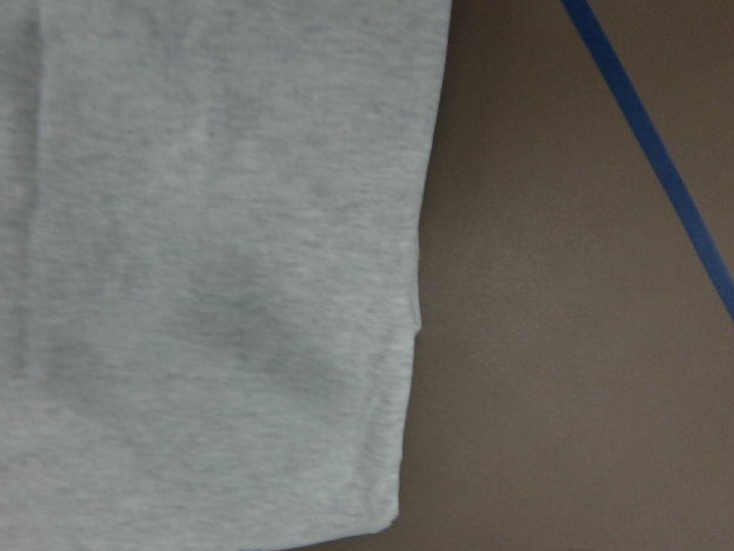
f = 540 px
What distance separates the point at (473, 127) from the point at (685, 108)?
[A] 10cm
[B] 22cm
A
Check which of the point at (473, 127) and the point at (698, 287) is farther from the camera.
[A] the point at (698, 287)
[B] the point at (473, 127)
A
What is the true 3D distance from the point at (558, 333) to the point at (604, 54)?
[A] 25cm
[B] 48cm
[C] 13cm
C
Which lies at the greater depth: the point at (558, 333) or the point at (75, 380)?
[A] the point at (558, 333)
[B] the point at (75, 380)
A
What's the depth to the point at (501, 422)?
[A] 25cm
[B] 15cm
A
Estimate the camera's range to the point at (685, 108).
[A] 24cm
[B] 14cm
A
